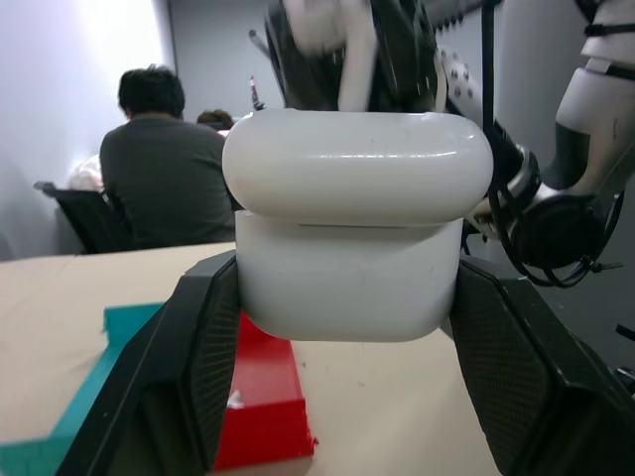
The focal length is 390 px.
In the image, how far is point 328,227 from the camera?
0.270ft

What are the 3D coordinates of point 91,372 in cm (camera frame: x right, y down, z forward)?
(-19.6, 11.6, 33.5)

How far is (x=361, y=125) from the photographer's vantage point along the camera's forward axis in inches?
3.02

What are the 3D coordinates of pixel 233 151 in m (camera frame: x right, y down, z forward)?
(-0.017, -0.018, 0.078)

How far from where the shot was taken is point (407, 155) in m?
0.073

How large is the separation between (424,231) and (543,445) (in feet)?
0.138

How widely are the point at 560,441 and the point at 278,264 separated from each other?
0.058m

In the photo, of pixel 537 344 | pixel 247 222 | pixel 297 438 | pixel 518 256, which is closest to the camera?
pixel 537 344

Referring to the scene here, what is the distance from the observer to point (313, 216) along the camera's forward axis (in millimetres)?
78

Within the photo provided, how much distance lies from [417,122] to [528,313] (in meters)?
0.041

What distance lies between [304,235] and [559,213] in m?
0.314

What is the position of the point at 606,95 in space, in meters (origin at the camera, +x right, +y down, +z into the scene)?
(0.209, -0.103, 0.278)

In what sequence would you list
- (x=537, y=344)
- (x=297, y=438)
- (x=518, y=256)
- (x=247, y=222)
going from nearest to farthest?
(x=537, y=344)
(x=247, y=222)
(x=297, y=438)
(x=518, y=256)

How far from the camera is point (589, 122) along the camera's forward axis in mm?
292

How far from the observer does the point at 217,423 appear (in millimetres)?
73

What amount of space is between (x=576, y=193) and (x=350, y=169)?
32.3 cm

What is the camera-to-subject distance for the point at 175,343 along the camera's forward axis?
63 millimetres

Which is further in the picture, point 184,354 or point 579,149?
point 579,149

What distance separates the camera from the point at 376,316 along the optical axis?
0.085m

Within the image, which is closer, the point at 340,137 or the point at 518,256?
the point at 340,137

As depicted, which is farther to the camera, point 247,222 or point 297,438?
point 297,438

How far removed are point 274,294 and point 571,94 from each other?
32.8 cm

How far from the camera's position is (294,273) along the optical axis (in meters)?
0.084
